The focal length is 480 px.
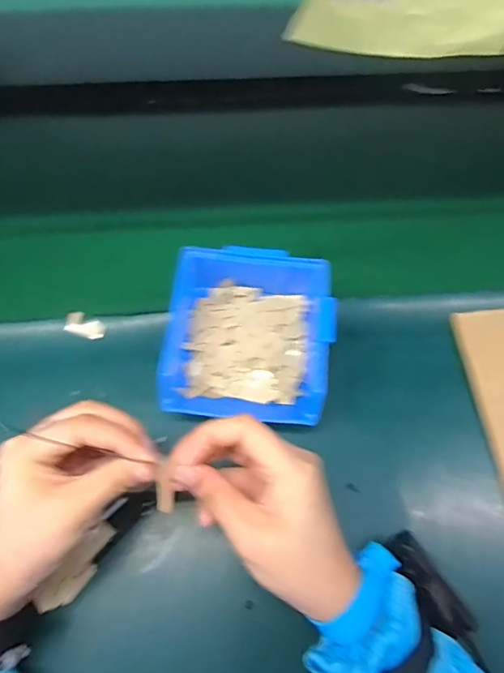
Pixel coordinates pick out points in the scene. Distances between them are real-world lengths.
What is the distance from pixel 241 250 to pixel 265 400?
127 millimetres

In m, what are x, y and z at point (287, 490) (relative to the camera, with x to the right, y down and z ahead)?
(0.020, 0.086, 0.266)

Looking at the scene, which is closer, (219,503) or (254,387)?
(219,503)

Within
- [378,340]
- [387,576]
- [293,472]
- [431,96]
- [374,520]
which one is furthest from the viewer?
[431,96]

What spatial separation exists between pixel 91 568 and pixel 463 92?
0.687m

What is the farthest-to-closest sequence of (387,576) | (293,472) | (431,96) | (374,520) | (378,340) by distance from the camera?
(431,96) → (378,340) → (374,520) → (387,576) → (293,472)

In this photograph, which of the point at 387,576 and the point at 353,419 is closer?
the point at 387,576

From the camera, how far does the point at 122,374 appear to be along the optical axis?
1.376 feet

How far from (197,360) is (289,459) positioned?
17.8 centimetres

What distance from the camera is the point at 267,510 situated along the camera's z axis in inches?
10.66

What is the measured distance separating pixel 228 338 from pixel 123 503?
0.161 m

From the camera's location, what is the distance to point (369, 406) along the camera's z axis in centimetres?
43.1

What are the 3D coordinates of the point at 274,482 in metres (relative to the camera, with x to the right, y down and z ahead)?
(0.013, 0.082, 0.268)

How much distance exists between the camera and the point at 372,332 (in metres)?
0.447

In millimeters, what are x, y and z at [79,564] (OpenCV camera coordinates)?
(-129, 171, 357)

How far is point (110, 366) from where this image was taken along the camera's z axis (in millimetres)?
422

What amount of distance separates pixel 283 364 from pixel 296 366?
1.2 cm

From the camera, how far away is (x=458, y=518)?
39.3 cm

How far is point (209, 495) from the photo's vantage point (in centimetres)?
27.8

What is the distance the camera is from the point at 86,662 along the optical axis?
0.353m

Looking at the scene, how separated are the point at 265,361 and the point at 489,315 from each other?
0.217m

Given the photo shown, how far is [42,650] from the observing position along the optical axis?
347 mm

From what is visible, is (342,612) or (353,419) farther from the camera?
(353,419)
